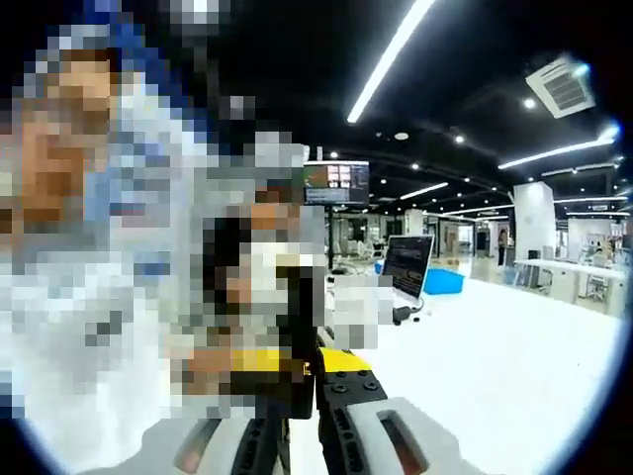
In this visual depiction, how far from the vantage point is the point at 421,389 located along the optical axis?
253mm

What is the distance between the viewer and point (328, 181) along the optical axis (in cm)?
155.3

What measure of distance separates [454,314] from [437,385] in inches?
16.47

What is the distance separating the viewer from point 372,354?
39.7 cm

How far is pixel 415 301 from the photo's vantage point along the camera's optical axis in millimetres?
634

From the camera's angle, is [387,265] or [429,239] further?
[387,265]

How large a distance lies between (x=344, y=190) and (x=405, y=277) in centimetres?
98.9

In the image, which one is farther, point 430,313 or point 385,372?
point 430,313

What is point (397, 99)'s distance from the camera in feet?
6.73

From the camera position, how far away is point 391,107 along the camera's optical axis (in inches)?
88.31

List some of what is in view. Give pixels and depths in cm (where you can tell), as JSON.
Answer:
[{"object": "laptop", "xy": [408, 266], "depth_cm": 72.7}, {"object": "tube", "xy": [302, 340]}]

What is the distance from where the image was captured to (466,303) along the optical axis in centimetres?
65.2

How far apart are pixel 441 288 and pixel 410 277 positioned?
273mm

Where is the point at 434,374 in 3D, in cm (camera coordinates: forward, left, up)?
(28.6, -24.0, -23.9)

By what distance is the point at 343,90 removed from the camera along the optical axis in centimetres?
200.3

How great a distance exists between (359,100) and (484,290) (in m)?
2.30

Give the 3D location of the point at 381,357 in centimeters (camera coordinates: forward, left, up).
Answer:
(38.0, -15.7, -23.3)
